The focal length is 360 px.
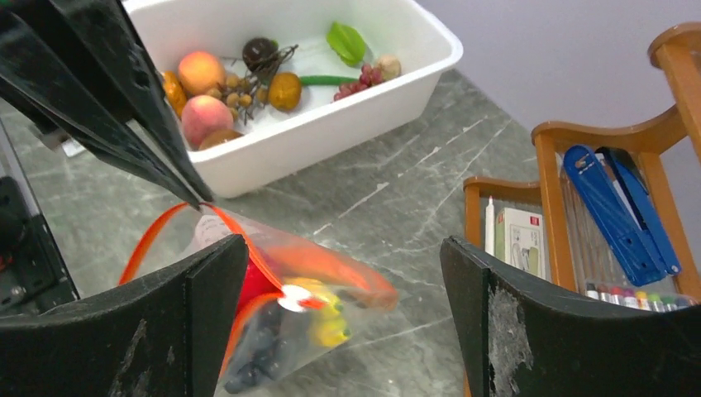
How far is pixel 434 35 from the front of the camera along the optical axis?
1.745 feet

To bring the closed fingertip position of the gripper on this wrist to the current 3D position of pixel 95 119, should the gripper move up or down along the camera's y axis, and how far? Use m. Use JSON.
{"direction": "up", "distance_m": 0.057}

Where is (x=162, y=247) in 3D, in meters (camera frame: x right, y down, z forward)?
(-0.267, 0.070, 0.489)

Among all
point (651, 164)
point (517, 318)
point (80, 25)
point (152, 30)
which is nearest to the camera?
point (517, 318)

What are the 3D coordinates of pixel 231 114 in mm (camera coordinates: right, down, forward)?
(-202, -132, 577)

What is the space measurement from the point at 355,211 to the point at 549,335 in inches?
18.63

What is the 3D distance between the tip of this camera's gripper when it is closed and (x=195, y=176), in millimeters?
117

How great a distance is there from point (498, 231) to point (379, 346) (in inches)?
8.75

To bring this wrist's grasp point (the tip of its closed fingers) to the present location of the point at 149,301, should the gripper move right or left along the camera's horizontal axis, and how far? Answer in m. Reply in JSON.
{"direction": "left", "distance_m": 0.041}

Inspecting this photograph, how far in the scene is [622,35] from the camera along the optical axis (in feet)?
1.473

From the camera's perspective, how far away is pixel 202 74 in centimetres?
56.2

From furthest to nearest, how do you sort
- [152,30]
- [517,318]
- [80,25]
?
1. [152,30]
2. [80,25]
3. [517,318]

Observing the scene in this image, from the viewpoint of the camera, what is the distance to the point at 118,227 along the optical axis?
1.637 feet

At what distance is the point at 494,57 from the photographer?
0.618 metres

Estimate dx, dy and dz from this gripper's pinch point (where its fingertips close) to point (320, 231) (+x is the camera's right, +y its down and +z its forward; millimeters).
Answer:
(-47, 32, 366)

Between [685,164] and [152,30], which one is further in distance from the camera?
[152,30]

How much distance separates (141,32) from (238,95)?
162 mm

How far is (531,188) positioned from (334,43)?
425mm

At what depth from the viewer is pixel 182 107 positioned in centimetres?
56.1

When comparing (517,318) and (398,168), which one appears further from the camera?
(398,168)

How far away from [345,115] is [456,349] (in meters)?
0.330

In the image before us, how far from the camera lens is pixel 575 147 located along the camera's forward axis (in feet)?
1.287

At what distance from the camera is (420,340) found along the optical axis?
45.4 centimetres

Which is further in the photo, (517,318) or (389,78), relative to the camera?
(389,78)

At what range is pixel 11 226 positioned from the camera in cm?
45.4

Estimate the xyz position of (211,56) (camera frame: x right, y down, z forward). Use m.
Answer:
(-0.236, -0.226, 0.576)

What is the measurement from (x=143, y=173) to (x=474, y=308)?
0.670 feet
